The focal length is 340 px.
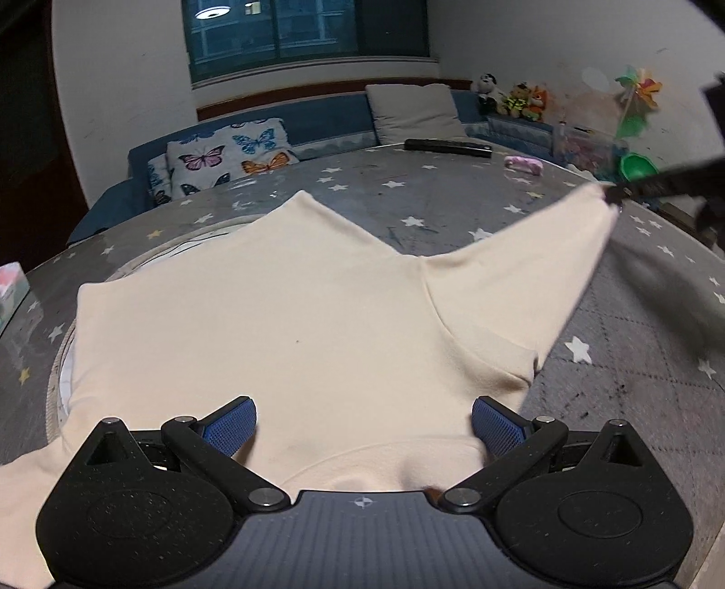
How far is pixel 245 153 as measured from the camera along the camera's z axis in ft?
4.29

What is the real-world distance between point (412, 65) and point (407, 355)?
2.99 meters

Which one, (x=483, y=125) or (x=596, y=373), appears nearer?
(x=596, y=373)

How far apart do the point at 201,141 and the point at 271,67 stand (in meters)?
1.08

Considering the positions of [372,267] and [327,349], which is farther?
[372,267]

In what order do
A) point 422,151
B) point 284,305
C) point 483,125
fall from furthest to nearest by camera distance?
point 483,125
point 422,151
point 284,305

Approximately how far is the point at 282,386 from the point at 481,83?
2.62m

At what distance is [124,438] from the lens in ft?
0.23

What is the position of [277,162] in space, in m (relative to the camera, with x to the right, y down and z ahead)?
(-0.389, -0.690, 1.347)

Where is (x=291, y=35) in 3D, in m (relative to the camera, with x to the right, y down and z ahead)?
(-0.567, -2.174, 1.859)

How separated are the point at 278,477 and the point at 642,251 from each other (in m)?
0.40

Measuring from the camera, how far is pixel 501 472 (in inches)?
2.58

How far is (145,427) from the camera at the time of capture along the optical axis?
0.16 m

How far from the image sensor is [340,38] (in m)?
2.02

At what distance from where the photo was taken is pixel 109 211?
996 millimetres

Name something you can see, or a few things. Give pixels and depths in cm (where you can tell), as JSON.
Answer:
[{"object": "tissue box", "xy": [11, 290]}, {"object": "grey star-patterned table", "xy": [453, 212], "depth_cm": 33.7}]

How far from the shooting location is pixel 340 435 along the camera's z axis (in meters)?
0.15

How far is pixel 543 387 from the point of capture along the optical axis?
0.544 feet
